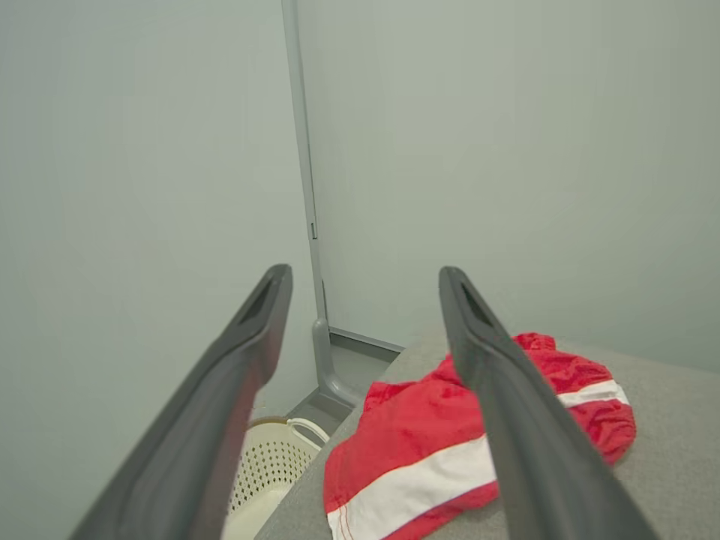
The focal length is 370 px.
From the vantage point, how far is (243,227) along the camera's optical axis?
0.605m

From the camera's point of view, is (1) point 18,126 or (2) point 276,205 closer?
(1) point 18,126

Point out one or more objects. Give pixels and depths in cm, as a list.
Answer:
- garment (417, 442): 30.5 cm

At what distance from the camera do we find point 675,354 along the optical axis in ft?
2.181

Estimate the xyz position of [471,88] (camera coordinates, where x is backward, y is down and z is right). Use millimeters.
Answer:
(-681, -344, 211)

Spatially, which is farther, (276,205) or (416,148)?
(416,148)

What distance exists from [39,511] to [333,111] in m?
0.865

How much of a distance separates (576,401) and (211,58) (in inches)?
23.80

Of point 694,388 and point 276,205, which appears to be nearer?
point 694,388

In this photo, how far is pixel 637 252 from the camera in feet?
2.104

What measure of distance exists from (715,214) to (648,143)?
0.498 feet

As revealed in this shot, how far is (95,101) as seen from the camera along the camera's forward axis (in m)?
0.397

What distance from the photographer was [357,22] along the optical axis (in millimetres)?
739

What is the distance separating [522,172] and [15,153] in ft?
2.456

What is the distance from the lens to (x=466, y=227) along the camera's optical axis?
0.783 metres

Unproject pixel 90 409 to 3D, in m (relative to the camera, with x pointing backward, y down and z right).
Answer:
(-0.460, 0.183, -0.352)

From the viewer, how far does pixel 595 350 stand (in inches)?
18.20

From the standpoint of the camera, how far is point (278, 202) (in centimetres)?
65.9
